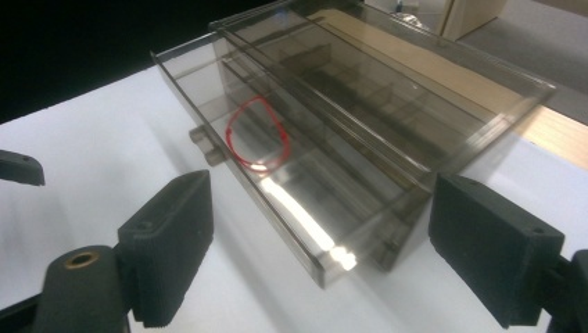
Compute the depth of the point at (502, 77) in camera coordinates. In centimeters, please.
21.4
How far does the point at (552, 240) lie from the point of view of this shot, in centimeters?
6.3
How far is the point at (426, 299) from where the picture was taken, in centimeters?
21.7
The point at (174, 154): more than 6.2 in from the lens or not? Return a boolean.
True
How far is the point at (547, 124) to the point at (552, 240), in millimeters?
367
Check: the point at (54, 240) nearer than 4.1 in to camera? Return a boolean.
False
